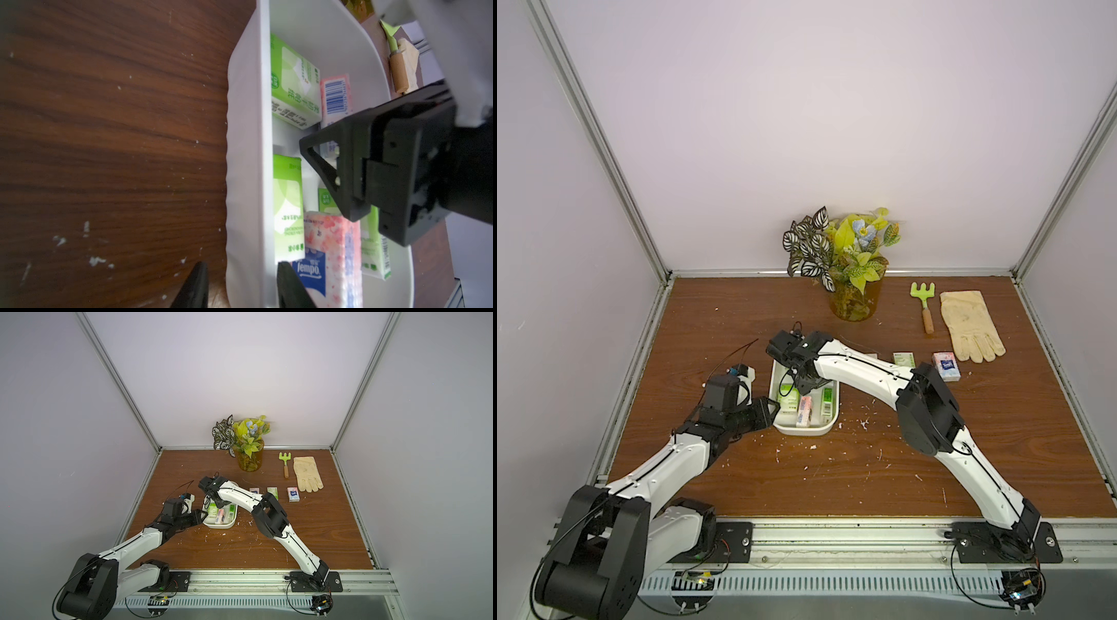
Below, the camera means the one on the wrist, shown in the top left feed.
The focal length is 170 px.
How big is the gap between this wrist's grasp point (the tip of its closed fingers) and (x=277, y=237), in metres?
0.03

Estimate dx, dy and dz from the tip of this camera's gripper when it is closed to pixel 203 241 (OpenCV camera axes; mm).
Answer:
(-31, -2, 27)

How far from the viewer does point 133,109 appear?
0.11m

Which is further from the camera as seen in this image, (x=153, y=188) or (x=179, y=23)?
(x=179, y=23)

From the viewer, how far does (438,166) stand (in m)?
0.08

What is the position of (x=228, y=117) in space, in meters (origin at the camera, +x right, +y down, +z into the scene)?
(-0.015, -0.038, 0.142)

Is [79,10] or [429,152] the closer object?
[429,152]

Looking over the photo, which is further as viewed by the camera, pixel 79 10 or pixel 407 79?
pixel 407 79

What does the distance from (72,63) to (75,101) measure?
0.78 inches

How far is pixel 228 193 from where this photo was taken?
132mm

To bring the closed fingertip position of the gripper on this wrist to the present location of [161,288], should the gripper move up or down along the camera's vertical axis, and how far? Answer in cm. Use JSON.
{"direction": "down", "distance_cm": 1.9}

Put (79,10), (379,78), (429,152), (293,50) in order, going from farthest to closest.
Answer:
(379,78) > (293,50) > (79,10) > (429,152)

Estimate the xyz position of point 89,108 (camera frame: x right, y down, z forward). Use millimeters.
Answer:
(-88, -31, 96)

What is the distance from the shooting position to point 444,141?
0.08m

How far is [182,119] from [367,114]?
11.9 cm

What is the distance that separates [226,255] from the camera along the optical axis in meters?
0.13

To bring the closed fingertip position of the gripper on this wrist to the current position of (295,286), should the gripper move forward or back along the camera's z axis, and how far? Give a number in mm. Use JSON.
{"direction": "back", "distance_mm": 22}

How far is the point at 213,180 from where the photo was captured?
0.13 meters

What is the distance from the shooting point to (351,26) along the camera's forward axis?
155mm

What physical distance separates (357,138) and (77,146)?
0.15 meters

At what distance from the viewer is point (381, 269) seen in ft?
0.47

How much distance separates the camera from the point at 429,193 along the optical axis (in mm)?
86

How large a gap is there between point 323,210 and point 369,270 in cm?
5.9

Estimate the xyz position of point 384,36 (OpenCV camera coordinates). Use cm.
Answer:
(31.4, -28.1, 39.5)

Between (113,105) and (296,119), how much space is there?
0.462 feet

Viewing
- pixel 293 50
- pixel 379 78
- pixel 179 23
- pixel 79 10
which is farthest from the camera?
pixel 379 78

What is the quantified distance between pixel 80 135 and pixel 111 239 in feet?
0.18
